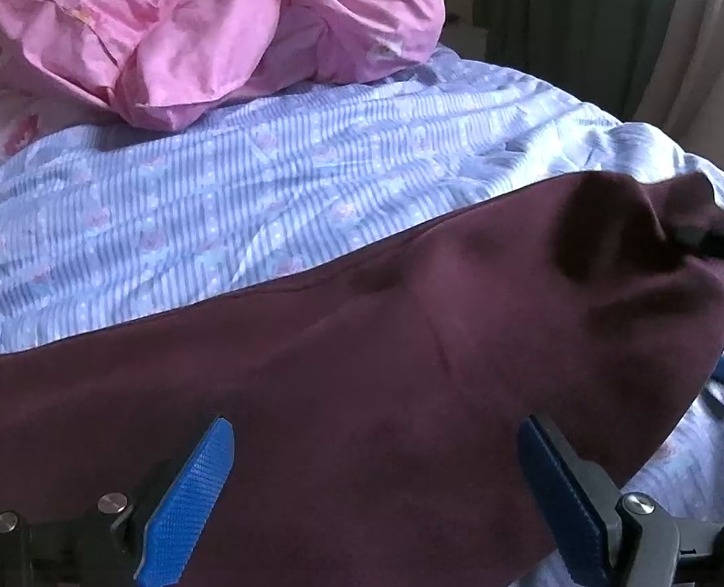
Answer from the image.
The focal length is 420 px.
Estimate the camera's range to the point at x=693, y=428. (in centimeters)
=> Depth: 18 centimeters.
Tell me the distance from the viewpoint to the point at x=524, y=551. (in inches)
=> Around 5 inches.
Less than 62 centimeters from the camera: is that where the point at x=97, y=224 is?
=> yes
